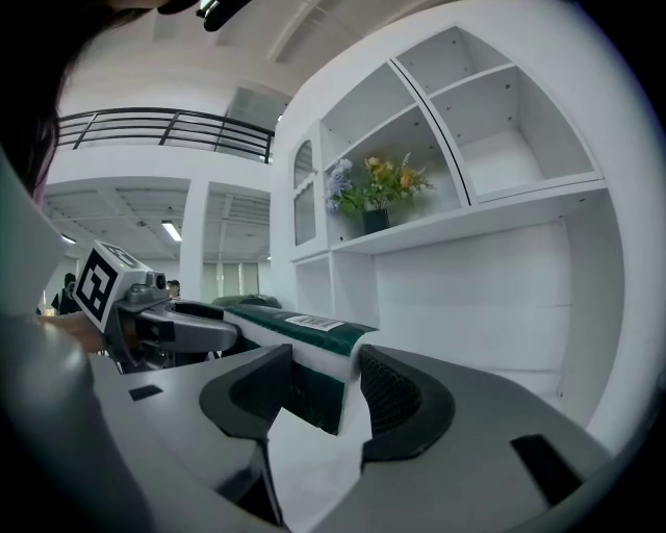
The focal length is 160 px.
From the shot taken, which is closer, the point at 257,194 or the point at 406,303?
the point at 406,303

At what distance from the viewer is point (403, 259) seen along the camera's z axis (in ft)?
1.865

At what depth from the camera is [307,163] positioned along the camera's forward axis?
64.3cm

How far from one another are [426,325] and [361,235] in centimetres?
42.5

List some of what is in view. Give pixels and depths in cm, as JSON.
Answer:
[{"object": "pack", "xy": [297, 326], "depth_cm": 11.2}]

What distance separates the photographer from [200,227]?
1.339 meters

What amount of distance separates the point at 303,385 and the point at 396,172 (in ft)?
1.765

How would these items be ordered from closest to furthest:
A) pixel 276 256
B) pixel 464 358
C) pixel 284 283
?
pixel 464 358, pixel 284 283, pixel 276 256

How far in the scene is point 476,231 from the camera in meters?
0.335

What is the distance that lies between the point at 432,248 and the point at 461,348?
34.9 centimetres

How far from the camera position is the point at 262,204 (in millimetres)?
2224

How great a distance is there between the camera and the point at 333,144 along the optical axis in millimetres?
613

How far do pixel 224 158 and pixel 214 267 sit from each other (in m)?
4.802

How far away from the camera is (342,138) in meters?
0.665

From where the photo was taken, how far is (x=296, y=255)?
0.700 metres

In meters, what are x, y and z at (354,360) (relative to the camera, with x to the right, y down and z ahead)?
(0.015, 0.063, 0.095)

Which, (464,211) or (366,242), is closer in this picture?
(464,211)

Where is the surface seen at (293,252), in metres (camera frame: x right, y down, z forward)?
(-0.178, -0.062, 0.714)
